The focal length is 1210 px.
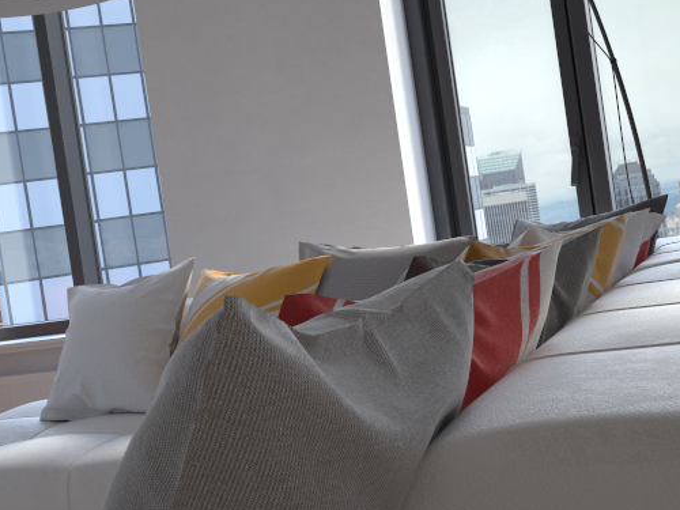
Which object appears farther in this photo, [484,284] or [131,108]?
[131,108]

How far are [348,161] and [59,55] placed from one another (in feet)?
5.38

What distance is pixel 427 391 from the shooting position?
3.07 feet

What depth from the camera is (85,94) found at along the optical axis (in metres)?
5.41

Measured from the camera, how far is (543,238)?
222 centimetres

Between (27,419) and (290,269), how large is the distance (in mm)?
985

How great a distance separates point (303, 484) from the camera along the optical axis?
2.49 feet

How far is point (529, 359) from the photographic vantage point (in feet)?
4.17

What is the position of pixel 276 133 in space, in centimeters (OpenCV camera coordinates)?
(-24, -46, 463)

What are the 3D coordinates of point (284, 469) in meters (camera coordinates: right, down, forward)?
(-0.03, 0.13, 0.74)

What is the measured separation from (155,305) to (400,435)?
2.83 meters

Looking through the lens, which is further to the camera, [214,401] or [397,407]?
[397,407]

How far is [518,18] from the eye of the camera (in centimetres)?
478

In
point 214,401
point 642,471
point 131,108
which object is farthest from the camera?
point 131,108

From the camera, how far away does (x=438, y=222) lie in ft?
15.8

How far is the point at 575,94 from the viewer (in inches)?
184

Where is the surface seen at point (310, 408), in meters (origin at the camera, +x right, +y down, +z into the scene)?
(-0.02, 0.10, 0.75)

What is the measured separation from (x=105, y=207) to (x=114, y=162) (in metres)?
0.21

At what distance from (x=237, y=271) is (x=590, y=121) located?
146cm

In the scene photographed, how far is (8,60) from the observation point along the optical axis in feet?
18.1

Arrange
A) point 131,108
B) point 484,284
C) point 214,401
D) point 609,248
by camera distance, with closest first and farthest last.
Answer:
point 214,401 < point 484,284 < point 609,248 < point 131,108

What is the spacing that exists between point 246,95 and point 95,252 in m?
1.24
